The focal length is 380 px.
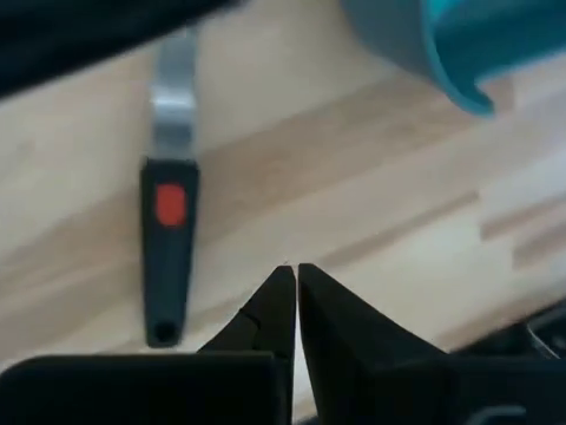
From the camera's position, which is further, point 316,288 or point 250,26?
point 250,26

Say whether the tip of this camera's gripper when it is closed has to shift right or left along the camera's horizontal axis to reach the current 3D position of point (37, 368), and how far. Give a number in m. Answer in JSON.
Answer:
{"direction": "left", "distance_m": 0.027}

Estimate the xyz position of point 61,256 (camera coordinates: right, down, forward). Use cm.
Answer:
(-11.8, 2.3, 19.6)

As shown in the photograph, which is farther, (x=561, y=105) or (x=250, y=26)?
(x=561, y=105)

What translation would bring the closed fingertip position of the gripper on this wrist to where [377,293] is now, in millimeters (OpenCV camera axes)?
(64, 39, 172)

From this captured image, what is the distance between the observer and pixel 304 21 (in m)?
0.19

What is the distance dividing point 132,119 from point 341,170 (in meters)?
0.12

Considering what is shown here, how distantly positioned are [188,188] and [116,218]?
52 millimetres

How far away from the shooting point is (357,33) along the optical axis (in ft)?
0.64

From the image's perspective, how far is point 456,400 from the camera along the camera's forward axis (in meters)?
0.04

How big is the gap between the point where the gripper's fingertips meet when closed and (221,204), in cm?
11.3

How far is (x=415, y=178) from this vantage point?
0.25 metres

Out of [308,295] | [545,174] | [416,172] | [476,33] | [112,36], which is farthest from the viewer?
[545,174]

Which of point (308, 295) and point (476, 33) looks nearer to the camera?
point (308, 295)

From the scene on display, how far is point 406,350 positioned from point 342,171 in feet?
0.57

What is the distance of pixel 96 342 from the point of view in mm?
224

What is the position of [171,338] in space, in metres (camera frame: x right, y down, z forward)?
(-0.067, 0.075, 0.225)

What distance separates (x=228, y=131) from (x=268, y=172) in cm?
3.3

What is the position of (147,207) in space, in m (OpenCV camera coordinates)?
(-0.063, -0.002, 0.174)

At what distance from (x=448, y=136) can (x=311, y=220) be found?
0.10 meters

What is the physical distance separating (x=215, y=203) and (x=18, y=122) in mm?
100

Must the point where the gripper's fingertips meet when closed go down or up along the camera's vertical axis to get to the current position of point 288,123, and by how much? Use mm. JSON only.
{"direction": "up", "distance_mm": 68}

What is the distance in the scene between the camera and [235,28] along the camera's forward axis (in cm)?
17.8

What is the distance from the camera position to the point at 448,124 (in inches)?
9.41

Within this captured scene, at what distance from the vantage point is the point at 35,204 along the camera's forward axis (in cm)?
18.1

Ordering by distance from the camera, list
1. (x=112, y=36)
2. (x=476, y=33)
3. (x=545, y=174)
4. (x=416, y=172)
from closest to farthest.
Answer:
(x=112, y=36), (x=476, y=33), (x=416, y=172), (x=545, y=174)

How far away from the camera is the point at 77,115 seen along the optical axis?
0.17m
